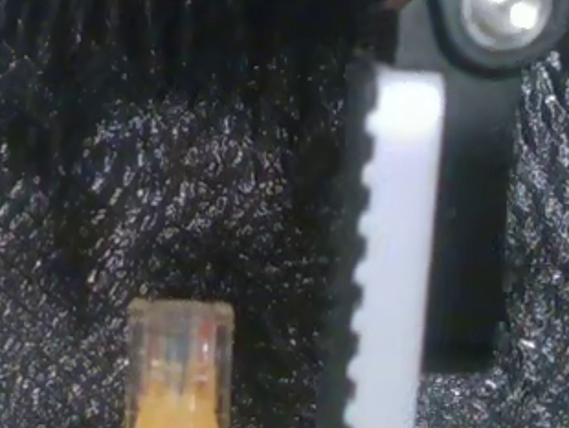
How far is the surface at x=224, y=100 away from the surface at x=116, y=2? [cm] 5.2 centimetres
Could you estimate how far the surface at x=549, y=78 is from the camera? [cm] 38.1 centimetres
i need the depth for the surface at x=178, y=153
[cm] 38.0 centimetres
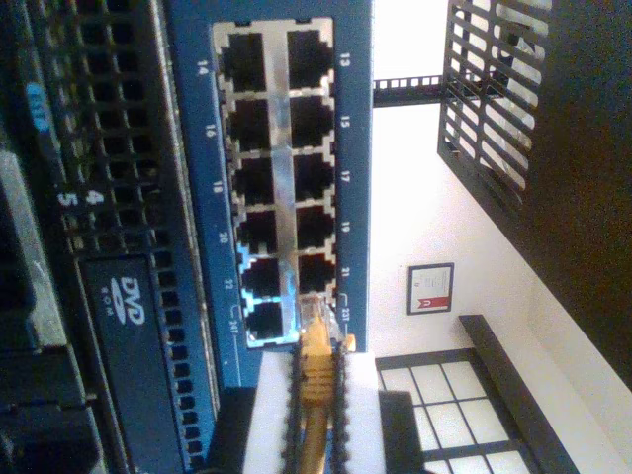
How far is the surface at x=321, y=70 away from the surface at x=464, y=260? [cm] 462.0 centimetres
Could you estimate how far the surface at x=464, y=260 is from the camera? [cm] 460.4 centimetres
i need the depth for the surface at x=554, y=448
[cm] 390.8 centimetres
